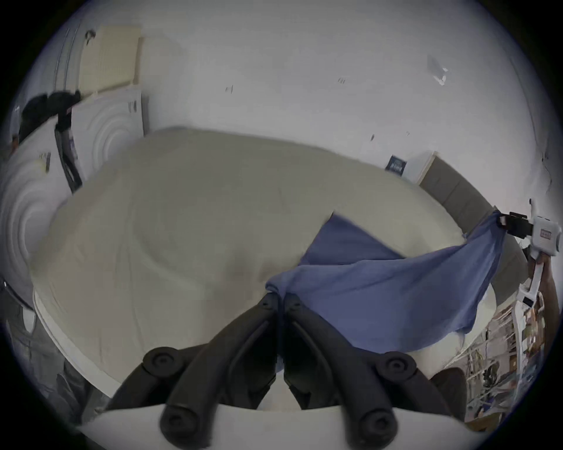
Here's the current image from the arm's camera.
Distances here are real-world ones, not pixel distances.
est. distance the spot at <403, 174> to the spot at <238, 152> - 1.28 m
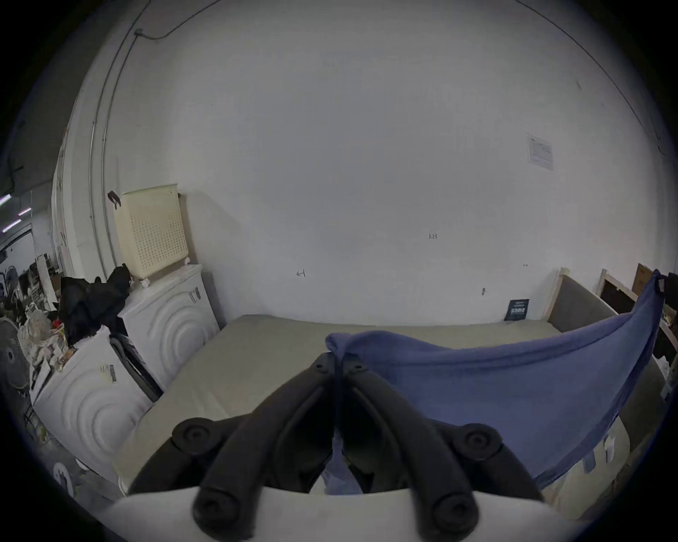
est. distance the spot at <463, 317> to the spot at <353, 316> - 0.62 m
